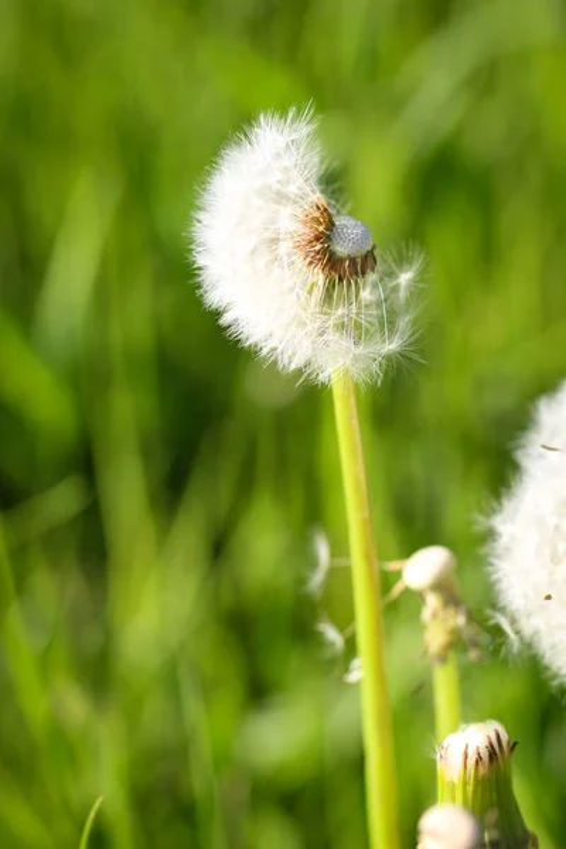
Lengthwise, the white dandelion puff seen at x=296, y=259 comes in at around 4 centimetres.
